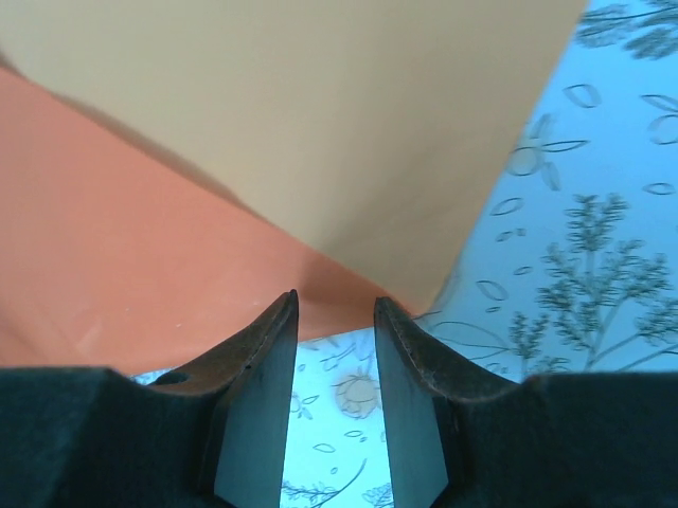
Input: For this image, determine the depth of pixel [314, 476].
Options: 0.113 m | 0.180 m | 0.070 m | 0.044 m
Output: 0.180 m
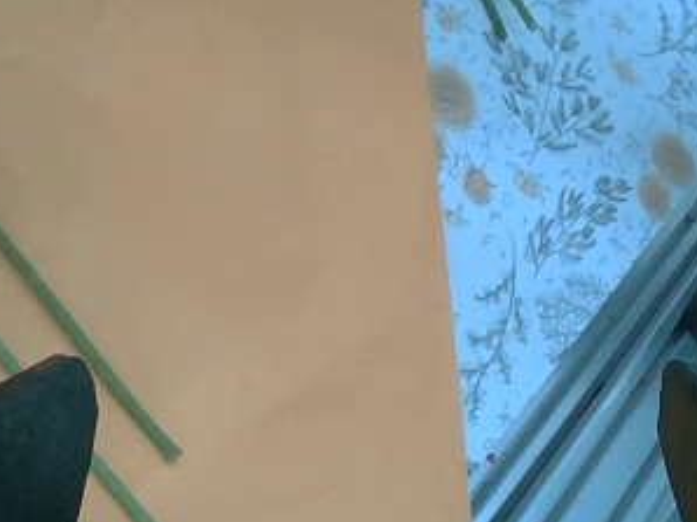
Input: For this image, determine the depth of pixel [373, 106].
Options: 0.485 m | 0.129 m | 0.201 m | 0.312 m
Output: 0.485 m
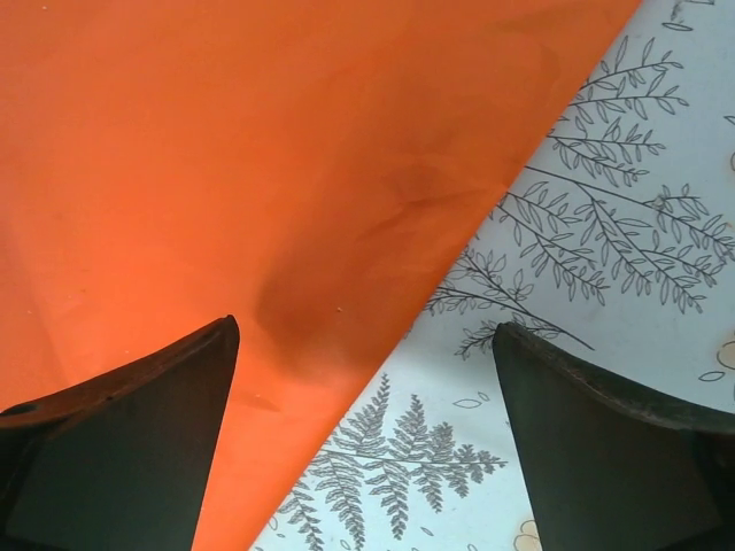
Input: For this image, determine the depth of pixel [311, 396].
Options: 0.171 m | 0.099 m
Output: 0.171 m
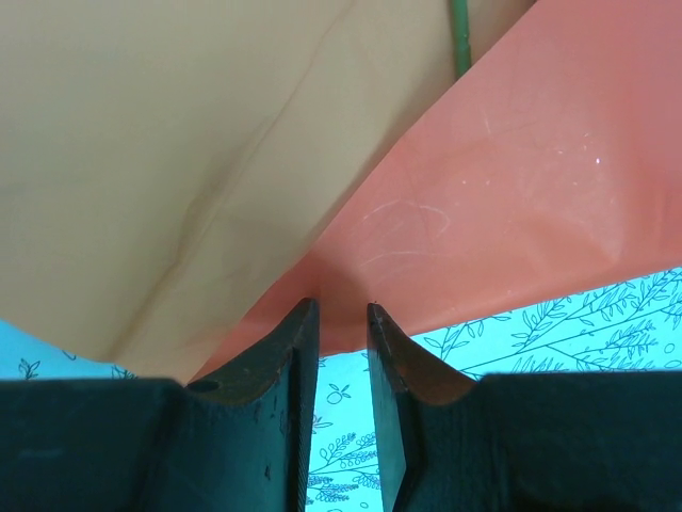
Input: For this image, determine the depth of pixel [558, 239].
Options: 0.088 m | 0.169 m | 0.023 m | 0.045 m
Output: 0.169 m
